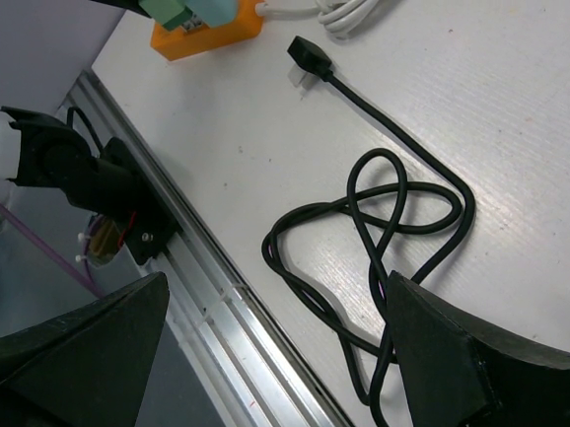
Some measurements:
What is the distance between the camera and the small orange plastic power strip at column 178, row 43? -> 476 mm
From the image, estimate how long the black plug at column 311, row 58 really is. -> 45 mm
Work out how far the black plug at column 311, row 58 is from the small orange plastic power strip at column 178, row 43. -> 214 mm
